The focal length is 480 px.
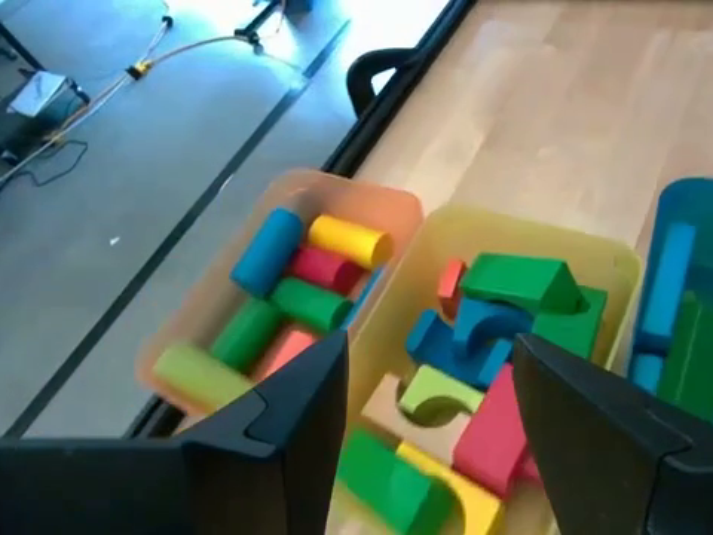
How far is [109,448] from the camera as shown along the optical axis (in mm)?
37

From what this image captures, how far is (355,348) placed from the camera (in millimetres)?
269

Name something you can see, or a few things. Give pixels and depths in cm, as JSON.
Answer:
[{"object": "yellow tray", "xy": [550, 238], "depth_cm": 27.4}, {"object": "teal tray", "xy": [684, 201], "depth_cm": 26.4}, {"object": "orange tray", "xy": [342, 189], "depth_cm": 35.4}]

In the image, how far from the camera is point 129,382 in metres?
1.525

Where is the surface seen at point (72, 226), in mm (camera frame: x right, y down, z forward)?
(-1235, -177, 2131)

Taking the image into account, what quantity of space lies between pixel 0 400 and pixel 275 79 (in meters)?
1.721

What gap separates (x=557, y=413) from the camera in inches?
3.23

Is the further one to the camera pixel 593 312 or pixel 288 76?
pixel 288 76

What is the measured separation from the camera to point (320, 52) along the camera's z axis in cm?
235.4

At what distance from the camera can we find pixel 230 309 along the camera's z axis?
0.360m

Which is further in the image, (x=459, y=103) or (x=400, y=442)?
(x=459, y=103)

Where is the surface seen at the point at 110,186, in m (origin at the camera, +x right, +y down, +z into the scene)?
(-1.114, -0.367, 2.223)

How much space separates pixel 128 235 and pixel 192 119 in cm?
70.4

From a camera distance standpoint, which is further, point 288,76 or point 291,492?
point 288,76

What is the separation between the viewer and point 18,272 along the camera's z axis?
6.787 ft

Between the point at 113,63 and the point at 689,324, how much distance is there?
3442mm

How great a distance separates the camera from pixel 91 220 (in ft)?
6.933

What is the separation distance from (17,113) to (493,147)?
3084 mm
